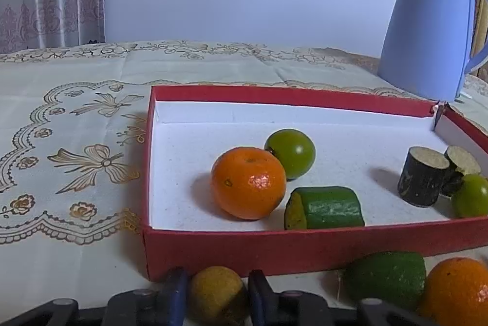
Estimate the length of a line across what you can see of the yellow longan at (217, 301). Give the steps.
Actual span ≈ 2.4 cm
Opposite edges: (217, 266), (217, 325)
Span in pixels = 325 − 266 = 59 px
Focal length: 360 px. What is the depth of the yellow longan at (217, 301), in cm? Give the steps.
Depth = focal length × actual span ÷ span in pixels = 360 × 2.4 ÷ 59 = 14.6 cm
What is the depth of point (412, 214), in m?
0.233
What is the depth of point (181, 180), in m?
0.245
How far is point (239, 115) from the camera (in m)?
0.323
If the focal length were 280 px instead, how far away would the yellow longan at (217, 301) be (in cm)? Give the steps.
Depth = focal length × actual span ÷ span in pixels = 280 × 2.4 ÷ 59 = 11.4 cm
